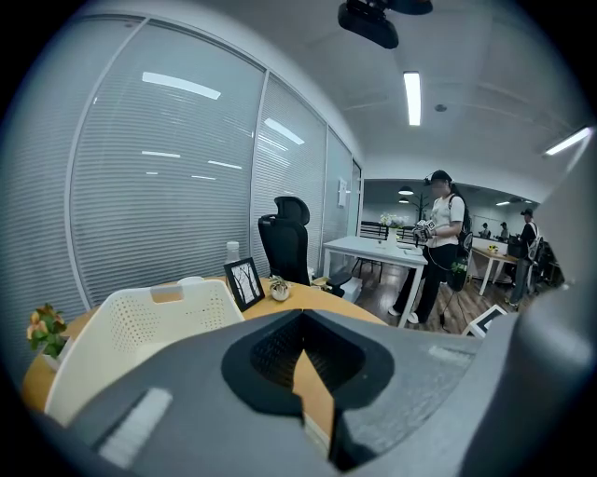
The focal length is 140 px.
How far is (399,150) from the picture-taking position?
8.144 ft

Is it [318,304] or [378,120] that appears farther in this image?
[378,120]

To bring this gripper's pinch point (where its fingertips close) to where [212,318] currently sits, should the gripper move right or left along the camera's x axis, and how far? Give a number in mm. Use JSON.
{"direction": "left", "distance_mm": 210}

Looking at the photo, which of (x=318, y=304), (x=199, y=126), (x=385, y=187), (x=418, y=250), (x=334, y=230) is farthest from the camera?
(x=385, y=187)

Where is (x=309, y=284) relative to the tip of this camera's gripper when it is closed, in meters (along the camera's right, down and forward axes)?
(0.046, 0.200, 0.702)

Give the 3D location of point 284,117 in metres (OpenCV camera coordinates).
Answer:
(-0.135, -1.115, 1.021)

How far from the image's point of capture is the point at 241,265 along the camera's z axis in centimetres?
42.8

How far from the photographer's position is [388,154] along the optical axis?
104.60 inches

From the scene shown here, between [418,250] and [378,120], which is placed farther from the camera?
[378,120]

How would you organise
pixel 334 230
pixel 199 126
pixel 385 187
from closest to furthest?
pixel 199 126
pixel 334 230
pixel 385 187

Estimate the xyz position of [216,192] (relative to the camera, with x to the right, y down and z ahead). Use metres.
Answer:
(-0.498, -0.298, 0.751)

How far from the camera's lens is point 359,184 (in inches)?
122.39

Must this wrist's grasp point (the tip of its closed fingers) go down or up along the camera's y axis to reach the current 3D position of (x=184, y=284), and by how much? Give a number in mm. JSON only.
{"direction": "down", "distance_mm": 36}

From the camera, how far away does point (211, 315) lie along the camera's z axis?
0.270 m

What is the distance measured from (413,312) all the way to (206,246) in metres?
1.994

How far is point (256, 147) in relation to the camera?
0.881 m

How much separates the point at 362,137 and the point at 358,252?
10.347ft

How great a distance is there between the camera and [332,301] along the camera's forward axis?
1.544 ft

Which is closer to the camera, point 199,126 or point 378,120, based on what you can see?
point 199,126

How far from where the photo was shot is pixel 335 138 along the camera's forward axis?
5.850 ft

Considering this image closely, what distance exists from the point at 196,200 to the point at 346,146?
2.420 metres

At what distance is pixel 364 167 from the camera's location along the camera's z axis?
3.060m

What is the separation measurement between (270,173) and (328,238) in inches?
50.37

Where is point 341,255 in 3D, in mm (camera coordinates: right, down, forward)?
(791, 264, 2603)

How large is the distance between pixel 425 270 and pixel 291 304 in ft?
4.501

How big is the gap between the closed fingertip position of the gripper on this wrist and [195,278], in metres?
0.440

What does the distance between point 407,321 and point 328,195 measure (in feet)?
5.872
